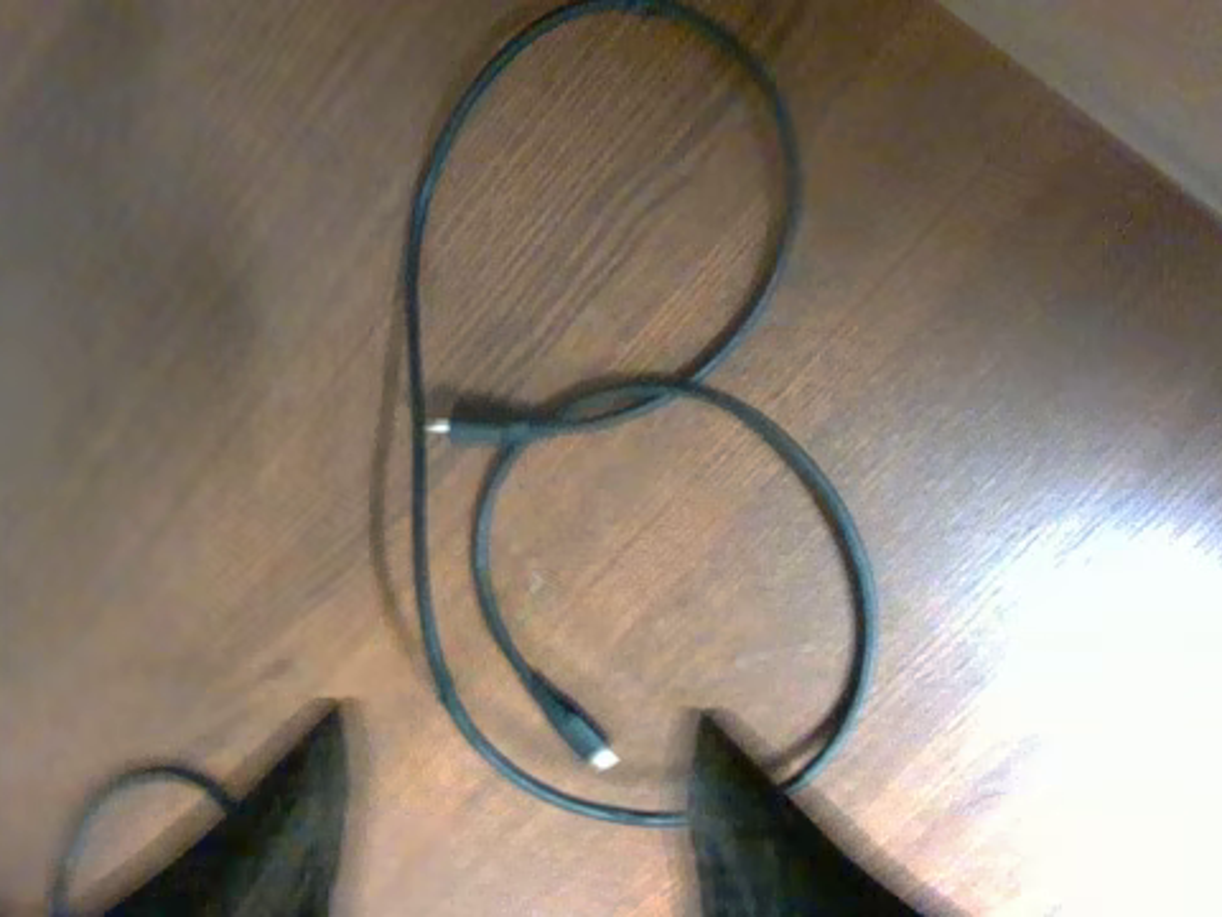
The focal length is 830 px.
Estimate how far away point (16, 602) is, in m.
0.411
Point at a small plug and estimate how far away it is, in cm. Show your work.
Position in the image: (574, 724)
Edges: (532, 677), (610, 767)
Size in the image = sqrt((610 - 532)**2 + (767 - 677)**2) = 119 px
True size ~ 5.0 cm
Depth = focal length * true size / size in the image = 830 * 5.0 / 119 = 34.9 cm
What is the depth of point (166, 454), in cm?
38.6
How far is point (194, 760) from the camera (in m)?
0.394
